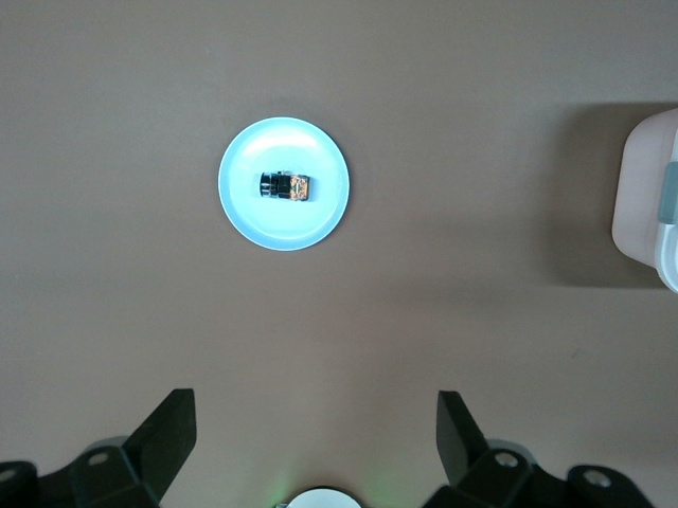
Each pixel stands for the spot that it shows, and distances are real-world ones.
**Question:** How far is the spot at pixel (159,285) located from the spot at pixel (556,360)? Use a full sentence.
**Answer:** A string stretched from the spot at pixel (159,285) to the spot at pixel (556,360) would measure 62.5 cm.

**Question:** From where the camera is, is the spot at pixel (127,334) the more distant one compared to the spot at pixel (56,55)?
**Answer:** Yes.

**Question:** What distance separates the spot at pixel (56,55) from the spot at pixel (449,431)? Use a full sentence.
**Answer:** Taking depth into account, the spot at pixel (56,55) and the spot at pixel (449,431) are 69.9 cm apart.

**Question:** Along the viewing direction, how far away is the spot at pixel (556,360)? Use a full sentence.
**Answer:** From where the picture was taken, the spot at pixel (556,360) is about 63.0 cm away.

